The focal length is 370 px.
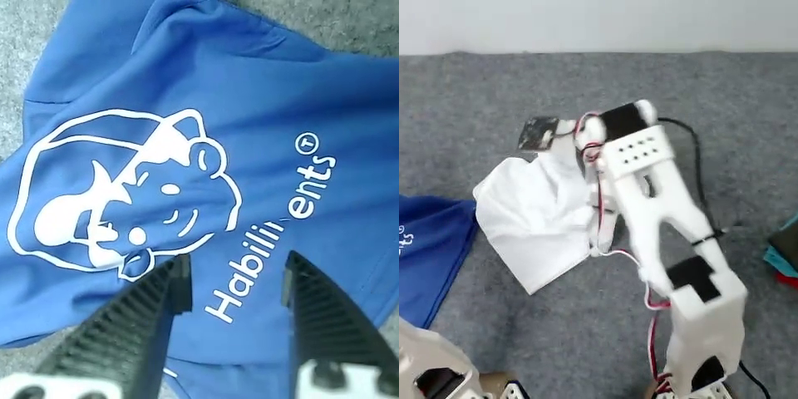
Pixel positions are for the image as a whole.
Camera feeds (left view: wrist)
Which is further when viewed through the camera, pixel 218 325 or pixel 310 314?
pixel 218 325

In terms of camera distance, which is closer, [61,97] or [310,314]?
[310,314]

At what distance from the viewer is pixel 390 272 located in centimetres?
21.6

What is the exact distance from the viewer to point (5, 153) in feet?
0.801

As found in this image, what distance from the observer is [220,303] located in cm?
24.0

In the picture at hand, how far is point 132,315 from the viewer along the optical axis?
9.8cm

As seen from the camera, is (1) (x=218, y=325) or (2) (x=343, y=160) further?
(1) (x=218, y=325)

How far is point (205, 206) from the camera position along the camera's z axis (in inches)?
8.79

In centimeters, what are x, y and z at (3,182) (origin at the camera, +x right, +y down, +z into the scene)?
(-11.0, -0.9, 21.5)

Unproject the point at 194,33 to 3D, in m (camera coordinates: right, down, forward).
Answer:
(-0.002, -0.087, 0.198)

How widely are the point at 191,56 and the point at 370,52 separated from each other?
95 mm

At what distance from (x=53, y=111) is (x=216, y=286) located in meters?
0.143

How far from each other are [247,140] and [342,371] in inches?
5.97

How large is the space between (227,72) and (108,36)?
6.7cm

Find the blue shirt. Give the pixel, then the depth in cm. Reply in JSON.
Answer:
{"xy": [197, 100], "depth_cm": 21.1}

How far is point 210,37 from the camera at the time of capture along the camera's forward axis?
0.200 metres

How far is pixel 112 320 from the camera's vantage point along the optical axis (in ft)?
0.318

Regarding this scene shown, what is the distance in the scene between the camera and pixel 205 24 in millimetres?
194
